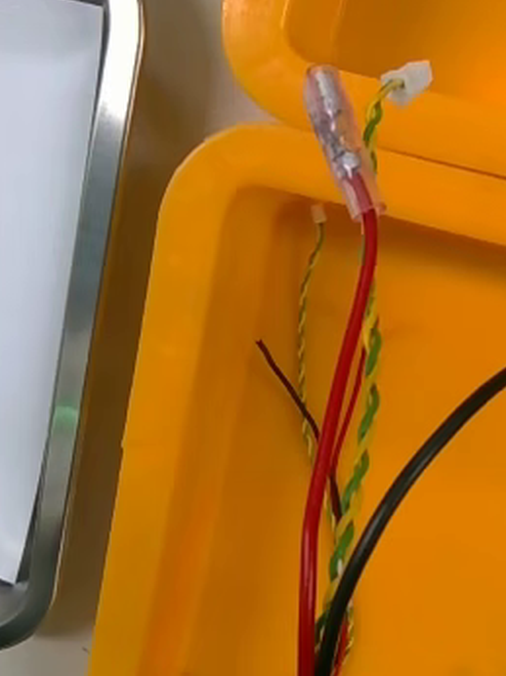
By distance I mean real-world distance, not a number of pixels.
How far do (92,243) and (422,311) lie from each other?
109mm

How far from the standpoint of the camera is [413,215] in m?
0.190

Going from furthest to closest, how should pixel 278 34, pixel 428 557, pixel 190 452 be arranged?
pixel 428 557 > pixel 190 452 > pixel 278 34

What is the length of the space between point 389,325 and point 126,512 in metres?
0.107

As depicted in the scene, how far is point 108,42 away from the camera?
234mm

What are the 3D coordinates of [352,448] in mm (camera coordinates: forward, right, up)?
(272, 36, -39)

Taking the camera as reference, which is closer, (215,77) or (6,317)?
(215,77)

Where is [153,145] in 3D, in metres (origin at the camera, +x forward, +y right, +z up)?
(0.269, -0.033, 0.065)

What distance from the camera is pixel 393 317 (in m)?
0.260

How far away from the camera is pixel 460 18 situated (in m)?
0.239

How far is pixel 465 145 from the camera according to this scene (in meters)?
0.185

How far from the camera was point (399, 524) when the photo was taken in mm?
274

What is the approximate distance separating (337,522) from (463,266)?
10.1 cm

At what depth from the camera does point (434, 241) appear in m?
0.253

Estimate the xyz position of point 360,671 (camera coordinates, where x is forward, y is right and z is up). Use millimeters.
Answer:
(288, 41, -129)

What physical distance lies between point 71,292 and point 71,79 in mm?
73

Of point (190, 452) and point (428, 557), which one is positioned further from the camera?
point (428, 557)

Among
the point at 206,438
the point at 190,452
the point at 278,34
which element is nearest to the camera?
the point at 278,34

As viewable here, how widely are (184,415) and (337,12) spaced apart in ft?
0.435

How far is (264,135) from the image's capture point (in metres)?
0.193

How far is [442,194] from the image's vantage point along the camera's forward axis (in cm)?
18.8

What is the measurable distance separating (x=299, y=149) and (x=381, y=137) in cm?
2.0

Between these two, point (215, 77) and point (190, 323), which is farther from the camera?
point (215, 77)
